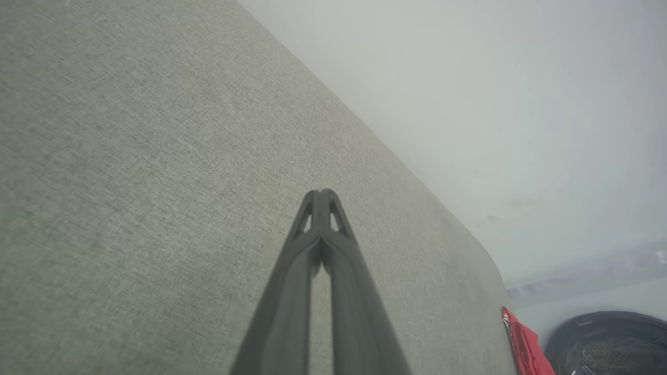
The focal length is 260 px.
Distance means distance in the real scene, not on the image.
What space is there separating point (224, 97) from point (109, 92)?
8.9 cm

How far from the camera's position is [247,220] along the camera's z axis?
196 millimetres

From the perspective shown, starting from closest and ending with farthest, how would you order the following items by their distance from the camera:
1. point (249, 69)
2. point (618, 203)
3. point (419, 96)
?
point (249, 69), point (419, 96), point (618, 203)

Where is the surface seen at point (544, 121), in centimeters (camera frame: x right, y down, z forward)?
(52.6, -16.6, 62.6)

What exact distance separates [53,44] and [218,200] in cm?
14.7

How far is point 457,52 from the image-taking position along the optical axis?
0.55m

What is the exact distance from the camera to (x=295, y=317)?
0.06 meters

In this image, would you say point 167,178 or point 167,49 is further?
point 167,49

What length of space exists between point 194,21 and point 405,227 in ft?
1.17

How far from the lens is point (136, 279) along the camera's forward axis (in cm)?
13.7

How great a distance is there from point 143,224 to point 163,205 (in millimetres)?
16

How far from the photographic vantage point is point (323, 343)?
199mm

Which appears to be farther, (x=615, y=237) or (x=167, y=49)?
(x=615, y=237)

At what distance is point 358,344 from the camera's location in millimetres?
56

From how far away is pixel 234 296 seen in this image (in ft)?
0.55

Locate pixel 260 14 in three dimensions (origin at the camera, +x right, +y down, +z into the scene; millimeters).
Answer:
(-159, -380, 545)

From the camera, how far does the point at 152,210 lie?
155mm

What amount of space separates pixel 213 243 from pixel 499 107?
69.8 centimetres

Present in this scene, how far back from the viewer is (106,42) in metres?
0.18

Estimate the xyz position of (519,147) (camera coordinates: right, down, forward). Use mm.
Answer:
(500, -108, 682)

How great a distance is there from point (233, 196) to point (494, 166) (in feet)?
2.49

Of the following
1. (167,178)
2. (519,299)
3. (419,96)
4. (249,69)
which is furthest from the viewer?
(519,299)

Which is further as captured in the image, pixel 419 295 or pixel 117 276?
pixel 419 295
